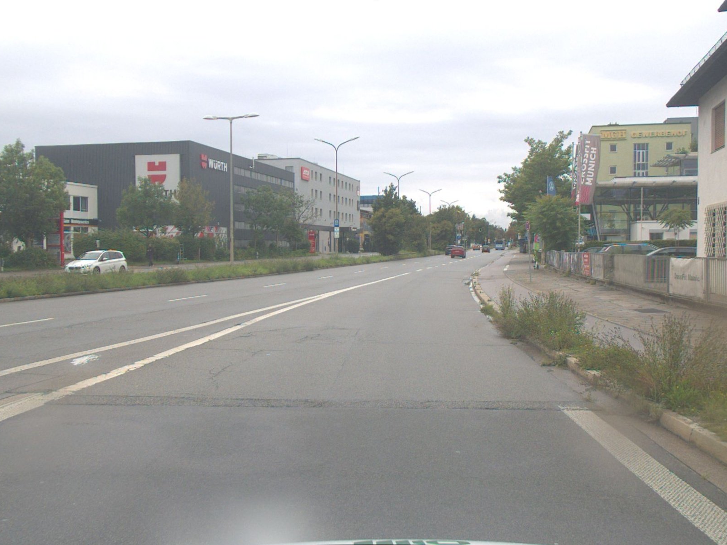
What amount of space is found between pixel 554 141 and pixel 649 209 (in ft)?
37.2

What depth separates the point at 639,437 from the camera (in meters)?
6.40

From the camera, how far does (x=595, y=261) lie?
30.2 metres

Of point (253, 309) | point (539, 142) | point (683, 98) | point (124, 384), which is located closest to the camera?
point (124, 384)

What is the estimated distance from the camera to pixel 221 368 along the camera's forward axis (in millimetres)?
10001

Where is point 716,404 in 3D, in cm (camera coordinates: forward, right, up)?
(679, 328, -117)

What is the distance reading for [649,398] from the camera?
24.9 ft

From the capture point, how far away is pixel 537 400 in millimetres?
8010

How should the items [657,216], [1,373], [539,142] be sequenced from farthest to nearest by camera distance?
[539,142] → [657,216] → [1,373]

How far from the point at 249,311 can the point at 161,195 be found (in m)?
50.9

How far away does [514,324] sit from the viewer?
48.5ft

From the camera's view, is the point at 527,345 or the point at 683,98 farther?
the point at 683,98

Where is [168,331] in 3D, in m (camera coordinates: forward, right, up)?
(14.54, -3.85, -1.11)

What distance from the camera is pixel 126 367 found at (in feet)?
32.9

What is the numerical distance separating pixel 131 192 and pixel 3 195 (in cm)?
1878

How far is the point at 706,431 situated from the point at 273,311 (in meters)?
13.8

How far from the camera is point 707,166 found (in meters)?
24.8

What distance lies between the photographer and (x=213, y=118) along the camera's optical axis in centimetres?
4085

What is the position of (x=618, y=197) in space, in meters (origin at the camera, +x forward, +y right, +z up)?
(72.00, 25.19, 7.06)

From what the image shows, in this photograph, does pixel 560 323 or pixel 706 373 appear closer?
pixel 706 373

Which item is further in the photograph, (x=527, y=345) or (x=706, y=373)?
(x=527, y=345)

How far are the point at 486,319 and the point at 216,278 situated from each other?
20.0m

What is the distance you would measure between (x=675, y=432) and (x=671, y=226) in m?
65.8
